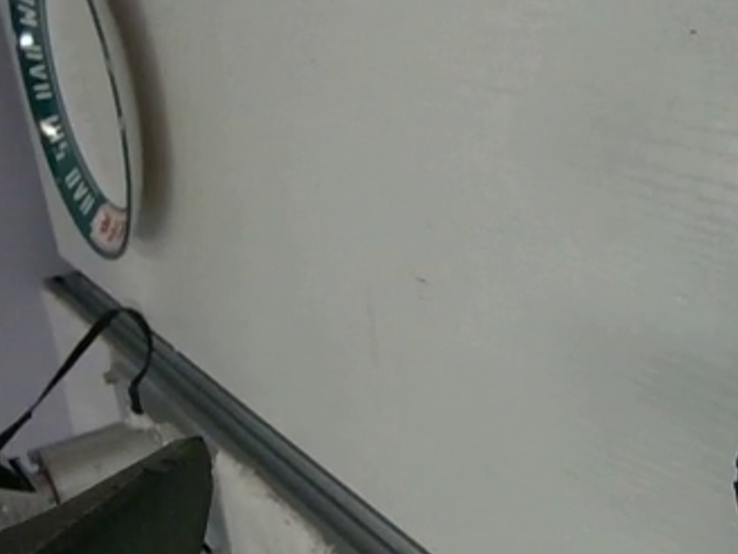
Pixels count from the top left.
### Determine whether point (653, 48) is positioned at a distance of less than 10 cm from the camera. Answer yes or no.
No.

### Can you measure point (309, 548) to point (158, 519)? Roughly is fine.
That's roughly 32 cm.

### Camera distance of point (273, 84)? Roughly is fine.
I'd estimate 35 cm.

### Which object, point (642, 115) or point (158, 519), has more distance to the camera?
Probably point (642, 115).

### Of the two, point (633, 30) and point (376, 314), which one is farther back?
Point (376, 314) lies farther out.

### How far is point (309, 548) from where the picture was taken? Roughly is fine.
Depth: 44 cm.

